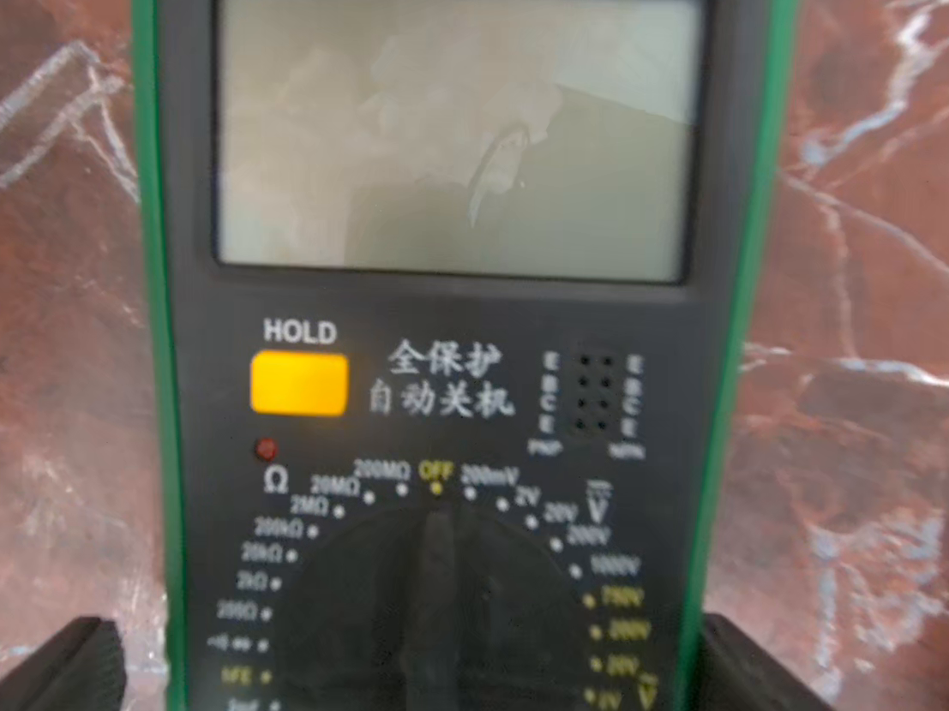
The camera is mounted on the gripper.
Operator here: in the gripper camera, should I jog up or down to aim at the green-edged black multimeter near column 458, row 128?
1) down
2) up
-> 2
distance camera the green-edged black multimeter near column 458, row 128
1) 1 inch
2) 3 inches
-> 2
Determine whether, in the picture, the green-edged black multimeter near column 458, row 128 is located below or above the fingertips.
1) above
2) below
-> 1
